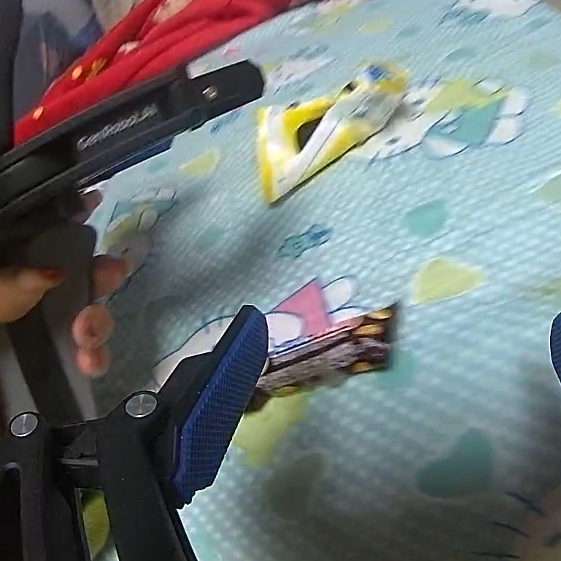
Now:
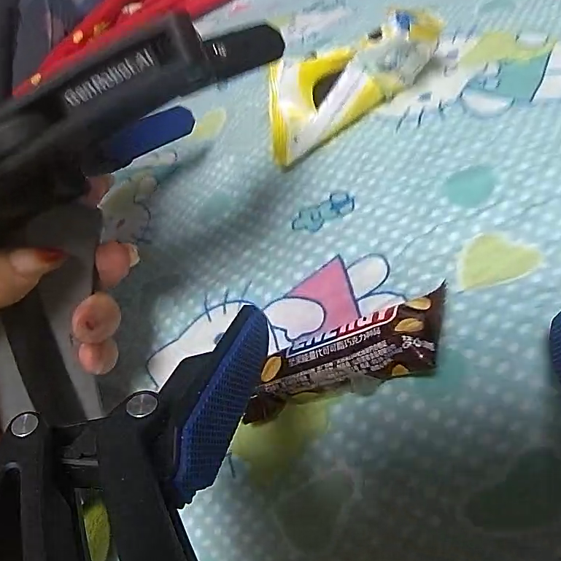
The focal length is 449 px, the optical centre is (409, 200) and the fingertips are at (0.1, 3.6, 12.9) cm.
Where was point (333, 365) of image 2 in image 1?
[308, 363]
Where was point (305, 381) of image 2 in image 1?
[286, 377]
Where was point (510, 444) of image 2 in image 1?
[451, 426]
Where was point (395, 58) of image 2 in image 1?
[367, 108]
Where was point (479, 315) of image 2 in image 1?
[428, 323]
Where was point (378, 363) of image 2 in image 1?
[345, 360]
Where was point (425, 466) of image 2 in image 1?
[383, 445]
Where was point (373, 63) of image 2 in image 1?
[347, 112]
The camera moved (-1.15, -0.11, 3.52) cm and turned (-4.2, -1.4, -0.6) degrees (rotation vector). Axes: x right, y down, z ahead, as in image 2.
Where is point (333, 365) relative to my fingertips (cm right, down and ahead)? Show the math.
In image 1: (308, 363)
Lens distortion: too large to triangulate
Depth ≈ 13.3 cm
Right of the camera ≈ -2.4 cm
Down from the camera ≈ 5.2 cm
Offset = (right, down, depth) - fingertips = (-2.4, 5.2, 13.3) - (0.1, 3.6, 12.9) = (-2.5, 1.6, 0.4) cm
Would closing now pinch that exact spot? maybe
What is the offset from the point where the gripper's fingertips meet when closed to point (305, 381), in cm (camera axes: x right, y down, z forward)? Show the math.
In image 1: (286, 377)
Lens distortion: too large to triangulate
Depth ≈ 13.5 cm
Right of the camera ≈ -3.4 cm
Down from the camera ≈ 5.9 cm
Offset = (right, down, depth) - fingertips = (-3.4, 5.9, 13.5) - (0.1, 3.6, 12.9) = (-3.5, 2.3, 0.6) cm
Would closing now pinch that exact spot? no
